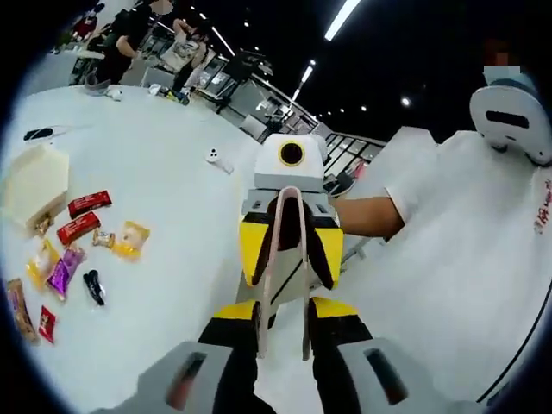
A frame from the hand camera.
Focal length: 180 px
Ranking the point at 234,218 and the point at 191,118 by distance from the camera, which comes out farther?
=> the point at 191,118
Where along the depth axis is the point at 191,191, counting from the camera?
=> 0.452 meters
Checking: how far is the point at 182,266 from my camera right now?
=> 0.279 meters
